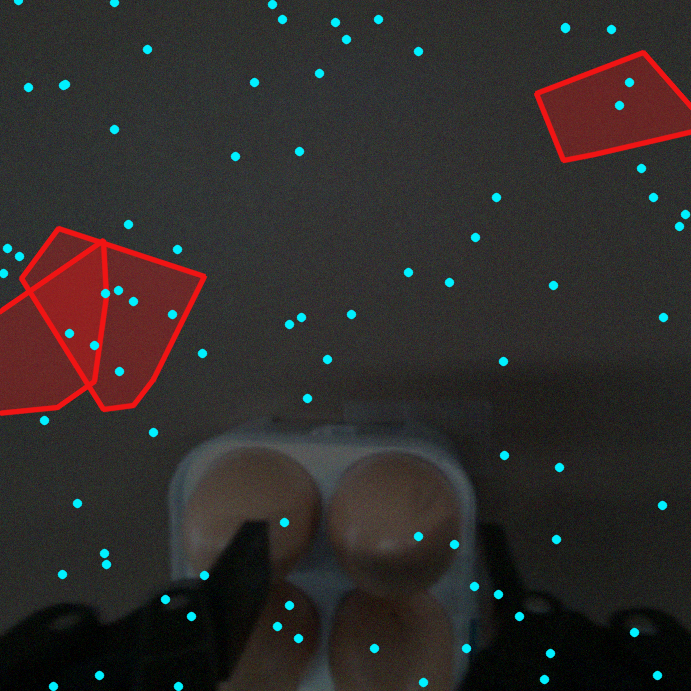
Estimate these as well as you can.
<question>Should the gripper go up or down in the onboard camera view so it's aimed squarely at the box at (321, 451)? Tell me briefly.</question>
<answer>It has to go up to point at the box at (321, 451).</answer>
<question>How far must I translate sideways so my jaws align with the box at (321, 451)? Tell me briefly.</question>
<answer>Should be 1.9 centimetres left.</answer>
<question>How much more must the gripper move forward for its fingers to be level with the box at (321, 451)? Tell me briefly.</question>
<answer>Estimated 2.4 centimetres.</answer>
